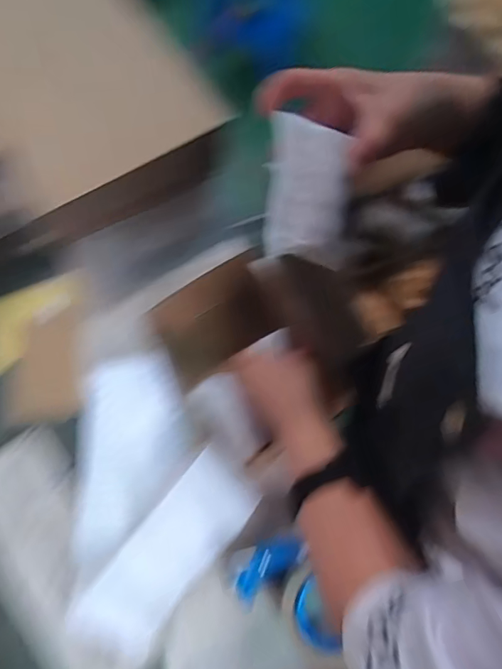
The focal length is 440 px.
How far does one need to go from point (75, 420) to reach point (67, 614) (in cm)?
20.4

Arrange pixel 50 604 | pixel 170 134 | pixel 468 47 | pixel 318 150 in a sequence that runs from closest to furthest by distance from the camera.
pixel 318 150 < pixel 50 604 < pixel 170 134 < pixel 468 47

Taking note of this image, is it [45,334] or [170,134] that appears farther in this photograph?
[170,134]

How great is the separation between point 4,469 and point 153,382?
19.6cm

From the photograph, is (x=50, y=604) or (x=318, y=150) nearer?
(x=318, y=150)

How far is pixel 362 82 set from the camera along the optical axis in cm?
34.3

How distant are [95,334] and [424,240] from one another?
549 mm

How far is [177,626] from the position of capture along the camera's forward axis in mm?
469

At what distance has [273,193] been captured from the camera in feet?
1.079

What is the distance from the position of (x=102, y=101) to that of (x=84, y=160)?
8.3cm

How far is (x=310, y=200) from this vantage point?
1.064ft

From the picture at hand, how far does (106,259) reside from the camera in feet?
1.947

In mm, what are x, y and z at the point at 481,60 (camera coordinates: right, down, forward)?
(467, -554, 888)

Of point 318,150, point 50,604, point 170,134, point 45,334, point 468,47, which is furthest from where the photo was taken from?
point 468,47

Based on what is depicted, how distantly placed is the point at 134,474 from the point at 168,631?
0.166m

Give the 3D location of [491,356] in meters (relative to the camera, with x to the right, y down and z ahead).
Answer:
(0.114, 0.010, 0.209)

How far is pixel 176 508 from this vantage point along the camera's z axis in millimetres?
482

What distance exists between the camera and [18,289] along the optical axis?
59.0 centimetres

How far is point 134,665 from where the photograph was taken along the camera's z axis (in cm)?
45.6

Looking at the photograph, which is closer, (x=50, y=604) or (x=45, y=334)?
(x=50, y=604)

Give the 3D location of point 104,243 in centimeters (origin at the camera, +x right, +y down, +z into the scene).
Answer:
(-19.9, -12.3, 59.7)

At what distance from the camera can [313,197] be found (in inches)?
12.76

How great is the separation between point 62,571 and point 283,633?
0.822 ft
